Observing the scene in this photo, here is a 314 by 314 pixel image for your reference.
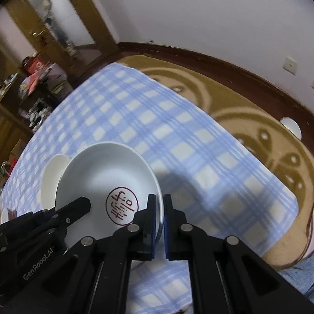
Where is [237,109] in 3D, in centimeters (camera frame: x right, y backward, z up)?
(16.0, -25.4, 9.6)

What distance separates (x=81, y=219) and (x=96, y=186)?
42mm

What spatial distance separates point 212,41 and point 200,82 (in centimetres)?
84.3

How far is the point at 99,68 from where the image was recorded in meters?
1.627

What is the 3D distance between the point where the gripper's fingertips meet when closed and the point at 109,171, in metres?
0.063

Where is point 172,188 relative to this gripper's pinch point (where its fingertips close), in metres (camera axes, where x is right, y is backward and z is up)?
(0.020, -0.086, -0.006)

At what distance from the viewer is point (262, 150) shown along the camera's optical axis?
21.0 cm

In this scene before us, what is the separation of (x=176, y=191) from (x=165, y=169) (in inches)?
1.55

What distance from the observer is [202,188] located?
0.204m

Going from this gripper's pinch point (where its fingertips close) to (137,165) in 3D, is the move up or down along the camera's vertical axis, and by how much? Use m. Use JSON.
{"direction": "up", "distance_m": 0.032}

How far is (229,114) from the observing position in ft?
0.834

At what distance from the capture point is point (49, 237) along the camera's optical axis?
0.234 feet

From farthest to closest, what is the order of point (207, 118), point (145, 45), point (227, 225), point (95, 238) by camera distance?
point (145, 45) → point (207, 118) → point (227, 225) → point (95, 238)

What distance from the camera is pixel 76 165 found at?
0.138m

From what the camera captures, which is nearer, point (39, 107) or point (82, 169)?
point (82, 169)

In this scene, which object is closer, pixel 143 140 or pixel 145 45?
pixel 143 140

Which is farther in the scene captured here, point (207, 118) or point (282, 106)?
point (282, 106)

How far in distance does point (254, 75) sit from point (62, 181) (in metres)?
1.111

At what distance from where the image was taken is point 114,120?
316mm

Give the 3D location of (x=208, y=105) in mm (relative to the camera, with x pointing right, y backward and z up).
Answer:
(105, -278, 105)

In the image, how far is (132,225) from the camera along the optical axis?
0.079 m

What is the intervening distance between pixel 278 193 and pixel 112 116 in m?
0.360

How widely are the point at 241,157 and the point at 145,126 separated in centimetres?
18.4

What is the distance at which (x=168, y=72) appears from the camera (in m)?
0.355

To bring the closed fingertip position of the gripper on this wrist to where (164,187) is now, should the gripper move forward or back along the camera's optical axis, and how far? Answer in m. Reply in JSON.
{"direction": "forward", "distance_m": 0.090}

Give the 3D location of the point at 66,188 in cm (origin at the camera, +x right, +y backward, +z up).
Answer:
(-9.6, -13.6, -3.3)

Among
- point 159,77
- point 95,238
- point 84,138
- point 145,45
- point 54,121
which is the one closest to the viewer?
point 95,238
